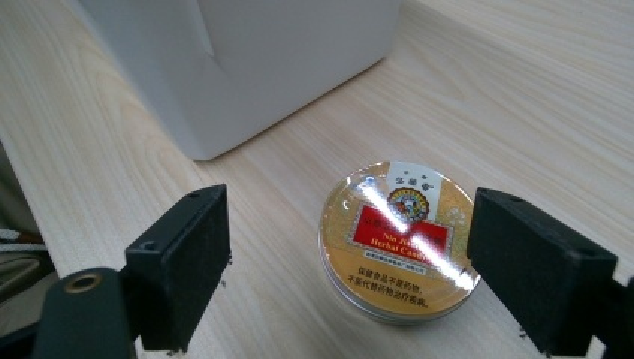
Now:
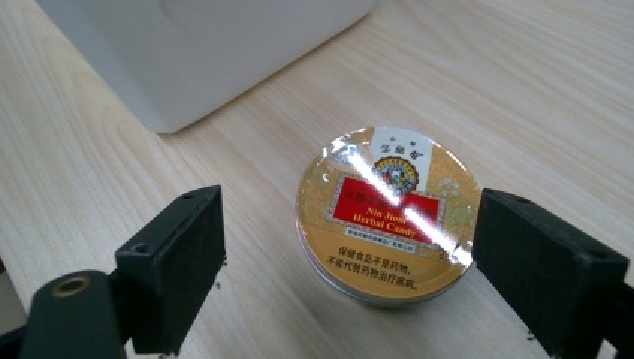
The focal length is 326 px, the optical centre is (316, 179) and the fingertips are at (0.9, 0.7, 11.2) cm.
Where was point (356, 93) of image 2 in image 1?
[373, 129]
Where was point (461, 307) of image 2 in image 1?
[467, 327]
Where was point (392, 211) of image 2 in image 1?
[405, 237]
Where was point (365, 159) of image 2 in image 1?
[382, 189]
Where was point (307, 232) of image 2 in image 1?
[330, 253]
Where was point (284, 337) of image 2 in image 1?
[306, 349]
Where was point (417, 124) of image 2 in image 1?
[428, 159]
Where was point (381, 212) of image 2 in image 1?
[395, 238]
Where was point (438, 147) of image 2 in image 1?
[447, 181]
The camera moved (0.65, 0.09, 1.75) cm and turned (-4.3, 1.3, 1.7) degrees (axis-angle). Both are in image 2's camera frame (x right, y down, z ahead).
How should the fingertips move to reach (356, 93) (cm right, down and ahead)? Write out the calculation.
Same point in image 1: (373, 129)
Lens distortion: small
With the camera's turn undone = (373, 129) rotated by (4.3, -1.3, -1.7) degrees = (364, 102)
Parallax in y = 102 − 93 = 9 px, too small to triangulate
Estimated depth ≈ 18.2 cm
Right of the camera = (x − centre x) × depth ÷ focal length = (356 − 316) × 18.2 ÷ 326 = 2.2 cm
Down from the camera = (y − centre y) × depth ÷ focal length = (93 − 179) × 18.2 ÷ 326 = -4.8 cm
From the fingertips = (right, down, depth) − fingertips = (2.2, -4.8, 18.2) − (0.9, 0.7, 11.2) = (1.3, -5.5, 7.0) cm
Between the fingers? no
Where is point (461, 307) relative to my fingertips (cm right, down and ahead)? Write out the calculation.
Same point in image 1: (467, 327)
Lens distortion: small
With the camera's turn undone = (467, 327) rotated by (4.3, -1.3, -1.7) degrees = (458, 293)
Parallax in y = 293 − 307 = -14 px
Pixels from centre = 293 − 179 = 114 px
Depth = (focal length × move down − pixels from centre × move ahead) ÷ parallax = (326 × 0.09 − 114 × 1.75) ÷ (-14) = (29.34 − 199.5) ÷ (-14) = -170.16 ÷ (-14) = 12.2 cm
Right of the camera = (x − centre x) × depth ÷ focal length = (461 − 316) × 12.2 ÷ 326 = 5.4 cm
Down from the camera = (y − centre y) × depth ÷ focal length = (307 − 179) × 12.2 ÷ 326 = 4.8 cm
From the fingertips = (right, down, depth) − fingertips = (5.4, 4.8, 12.2) − (0.9, 0.7, 11.2) = (4.5, 4.1, 1.0) cm
Between the fingers? no
